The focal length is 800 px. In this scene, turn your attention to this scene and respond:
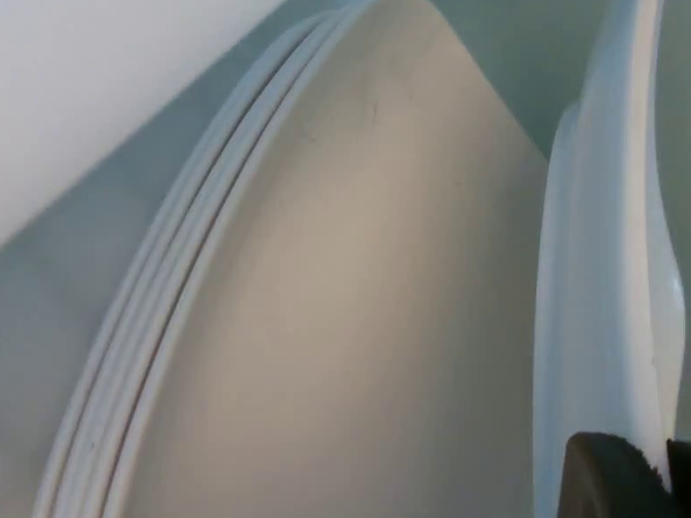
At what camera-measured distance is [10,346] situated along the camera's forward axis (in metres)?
0.206

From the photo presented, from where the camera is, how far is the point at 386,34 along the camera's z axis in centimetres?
23.7

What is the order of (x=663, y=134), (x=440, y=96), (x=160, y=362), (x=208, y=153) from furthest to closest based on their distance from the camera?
(x=663, y=134) → (x=440, y=96) → (x=208, y=153) → (x=160, y=362)

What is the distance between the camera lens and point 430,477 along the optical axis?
0.262m

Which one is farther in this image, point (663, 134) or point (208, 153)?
point (663, 134)

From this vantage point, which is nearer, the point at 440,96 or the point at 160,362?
the point at 160,362

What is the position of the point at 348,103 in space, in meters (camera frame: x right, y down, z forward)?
(0.001, -0.044, 0.229)

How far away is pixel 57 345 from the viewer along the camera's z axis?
21.5 cm

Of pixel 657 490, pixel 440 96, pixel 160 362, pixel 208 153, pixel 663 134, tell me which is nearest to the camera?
pixel 657 490

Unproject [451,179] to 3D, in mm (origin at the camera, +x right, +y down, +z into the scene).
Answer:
(36, -27, 276)

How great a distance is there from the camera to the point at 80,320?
0.724ft

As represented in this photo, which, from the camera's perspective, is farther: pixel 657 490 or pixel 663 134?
pixel 663 134

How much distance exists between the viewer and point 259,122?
0.212 metres

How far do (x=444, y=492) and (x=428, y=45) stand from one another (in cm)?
14.6

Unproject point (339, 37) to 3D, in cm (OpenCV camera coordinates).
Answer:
(-0.2, -6.1, 22.2)

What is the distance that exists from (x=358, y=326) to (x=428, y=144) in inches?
2.67

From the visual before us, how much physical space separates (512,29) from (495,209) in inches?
3.88

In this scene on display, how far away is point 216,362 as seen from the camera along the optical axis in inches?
7.63

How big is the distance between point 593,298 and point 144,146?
0.516ft

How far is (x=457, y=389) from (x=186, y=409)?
0.390ft

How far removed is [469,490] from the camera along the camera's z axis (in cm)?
27.8

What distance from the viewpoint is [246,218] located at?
0.198 m
